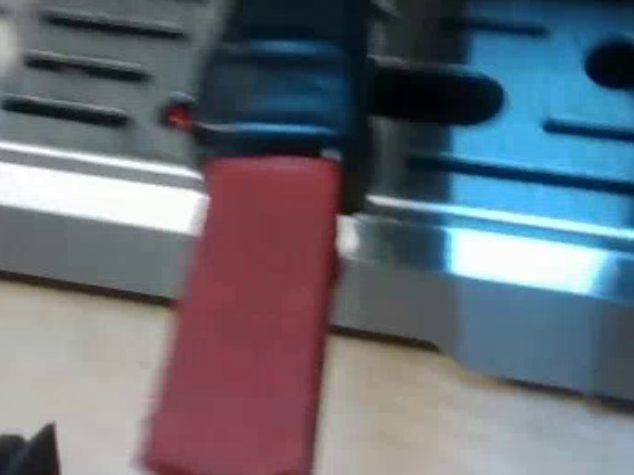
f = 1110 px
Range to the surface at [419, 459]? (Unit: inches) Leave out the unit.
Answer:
11.6
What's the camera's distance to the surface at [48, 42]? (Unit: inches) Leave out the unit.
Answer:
12.3
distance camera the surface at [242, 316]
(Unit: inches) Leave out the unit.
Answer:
5.8
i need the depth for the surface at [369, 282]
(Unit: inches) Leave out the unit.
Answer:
10.9
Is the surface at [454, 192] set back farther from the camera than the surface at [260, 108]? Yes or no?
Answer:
Yes.
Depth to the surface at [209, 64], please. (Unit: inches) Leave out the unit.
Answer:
6.6
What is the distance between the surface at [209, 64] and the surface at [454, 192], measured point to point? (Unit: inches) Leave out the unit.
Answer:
4.6
